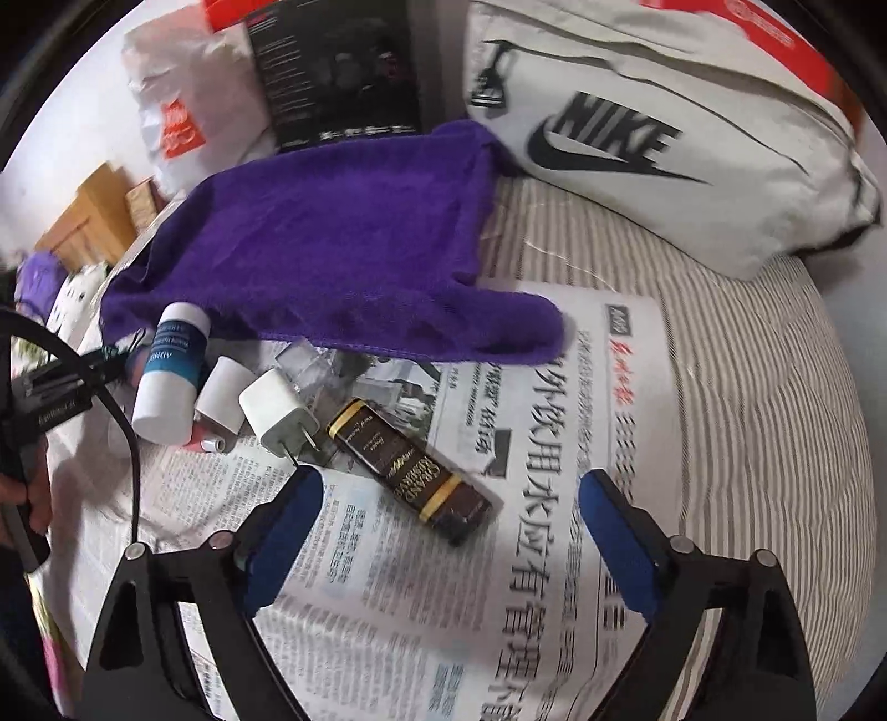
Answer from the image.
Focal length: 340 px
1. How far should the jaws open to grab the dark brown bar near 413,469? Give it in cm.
2.2 cm
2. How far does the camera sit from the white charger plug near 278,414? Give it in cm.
13.3 cm
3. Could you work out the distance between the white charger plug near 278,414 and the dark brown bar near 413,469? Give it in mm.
63 mm
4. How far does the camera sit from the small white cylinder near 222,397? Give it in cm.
14.1 cm
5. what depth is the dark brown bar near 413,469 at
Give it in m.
0.133 m
